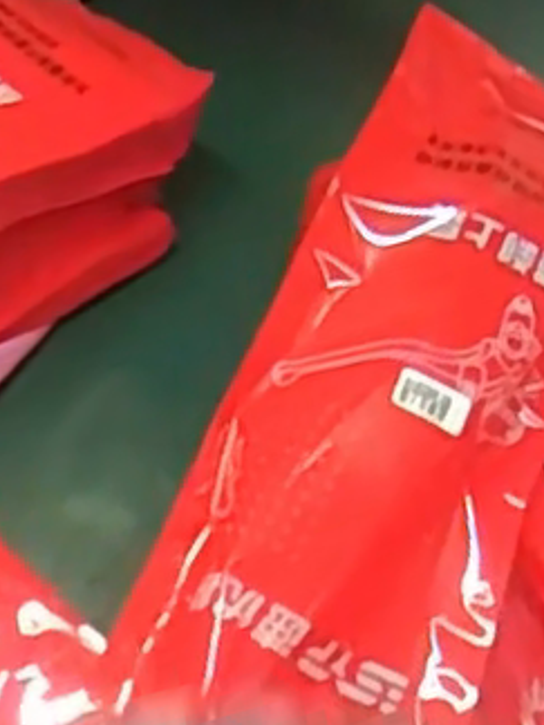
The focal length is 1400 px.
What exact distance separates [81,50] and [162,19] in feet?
0.62

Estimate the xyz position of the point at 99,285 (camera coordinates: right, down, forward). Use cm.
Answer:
(-8.4, -3.8, 68.7)

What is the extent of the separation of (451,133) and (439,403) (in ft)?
0.45

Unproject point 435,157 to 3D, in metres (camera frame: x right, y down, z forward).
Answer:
(0.072, -0.090, 0.609)

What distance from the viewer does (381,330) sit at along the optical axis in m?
0.56

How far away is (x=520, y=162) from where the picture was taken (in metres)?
0.60

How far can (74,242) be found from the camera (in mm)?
658

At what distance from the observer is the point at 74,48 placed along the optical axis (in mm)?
688

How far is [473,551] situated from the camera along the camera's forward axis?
1.874ft

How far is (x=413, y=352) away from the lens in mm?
552

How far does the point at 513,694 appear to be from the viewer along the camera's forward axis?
0.57 m

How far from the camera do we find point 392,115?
0.61 meters

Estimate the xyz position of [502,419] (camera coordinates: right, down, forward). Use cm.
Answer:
(9.5, 2.3, 57.8)

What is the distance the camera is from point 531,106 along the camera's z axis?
626mm
